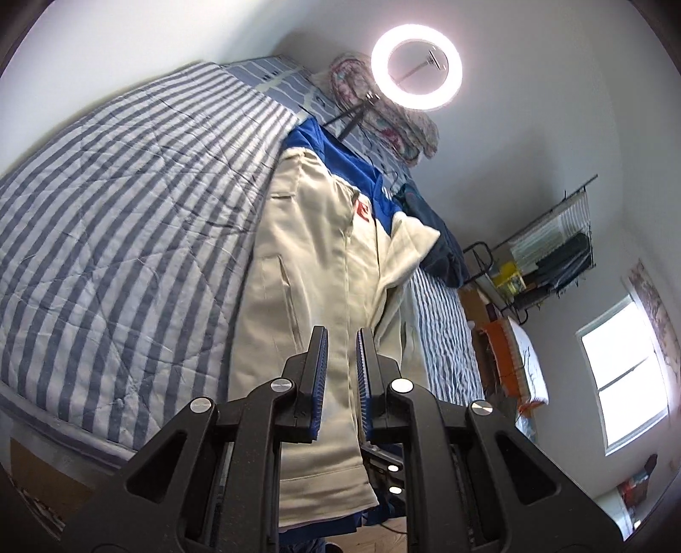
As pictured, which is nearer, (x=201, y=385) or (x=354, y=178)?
(x=201, y=385)

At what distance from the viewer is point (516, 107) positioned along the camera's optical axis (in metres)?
1.39

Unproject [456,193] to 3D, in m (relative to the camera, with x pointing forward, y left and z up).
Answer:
(2.090, -1.026, 0.684)

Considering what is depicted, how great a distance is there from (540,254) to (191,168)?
2819mm

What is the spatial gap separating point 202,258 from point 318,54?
1.71m

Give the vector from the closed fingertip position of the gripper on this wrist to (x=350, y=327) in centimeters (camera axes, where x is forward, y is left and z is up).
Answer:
(22.0, -1.3, -4.4)

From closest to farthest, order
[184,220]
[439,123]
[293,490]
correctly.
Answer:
[293,490] < [184,220] < [439,123]

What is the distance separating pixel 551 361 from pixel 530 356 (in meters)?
1.35

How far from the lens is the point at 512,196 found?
79.96 inches

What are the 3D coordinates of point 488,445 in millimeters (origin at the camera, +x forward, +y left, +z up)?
(50, -40, -47)

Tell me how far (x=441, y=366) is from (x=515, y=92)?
2090 millimetres

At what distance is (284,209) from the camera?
1.115 feet

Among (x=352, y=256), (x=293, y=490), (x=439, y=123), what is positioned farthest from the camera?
(x=439, y=123)

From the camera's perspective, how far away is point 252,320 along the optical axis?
9.73 inches

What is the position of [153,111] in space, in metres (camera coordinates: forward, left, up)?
(0.265, 0.290, 0.245)

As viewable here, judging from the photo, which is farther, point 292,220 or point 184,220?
point 292,220

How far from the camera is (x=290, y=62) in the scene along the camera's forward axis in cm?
110.8

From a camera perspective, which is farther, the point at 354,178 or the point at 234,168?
the point at 354,178

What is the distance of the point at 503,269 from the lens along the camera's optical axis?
226.6cm

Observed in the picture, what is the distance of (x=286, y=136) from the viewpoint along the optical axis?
0.52 meters

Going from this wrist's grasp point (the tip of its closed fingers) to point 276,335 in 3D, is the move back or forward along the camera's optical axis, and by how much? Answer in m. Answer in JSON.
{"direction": "forward", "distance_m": 0.117}

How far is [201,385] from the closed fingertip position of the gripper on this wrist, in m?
0.15

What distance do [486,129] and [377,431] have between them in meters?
2.23

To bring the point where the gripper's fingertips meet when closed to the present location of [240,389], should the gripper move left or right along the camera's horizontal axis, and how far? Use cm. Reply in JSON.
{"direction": "left", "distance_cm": 9.1}

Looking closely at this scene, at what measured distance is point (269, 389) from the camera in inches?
3.01

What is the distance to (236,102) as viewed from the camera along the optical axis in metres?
0.45

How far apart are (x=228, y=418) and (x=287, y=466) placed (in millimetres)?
178
